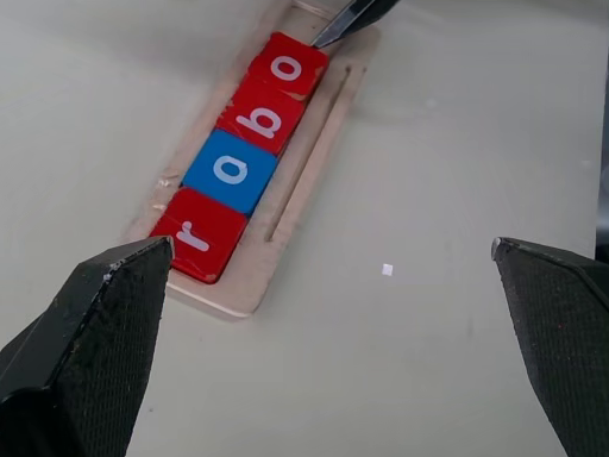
Please compare pixel (52, 232) and pixel (362, 236) and say which is nearer to the camera.
Answer: Pixel (52, 232)
I want to know how far pixel (544, 370) is from the camera. Report lengths in mm. Roughly is fine.
Answer: 85 mm
Pixel (576, 113) and pixel (356, 301): which one is nearer to the camera?
Answer: Pixel (356, 301)
How far off is pixel (239, 363) from whoever took this picture? Report lengths in mm. Roughly is fine.
Answer: 172 mm
What depth would a depth sensor at the camera report for pixel (20, 300)? Report lengths in mm. Roughly is fine.
Answer: 162 mm
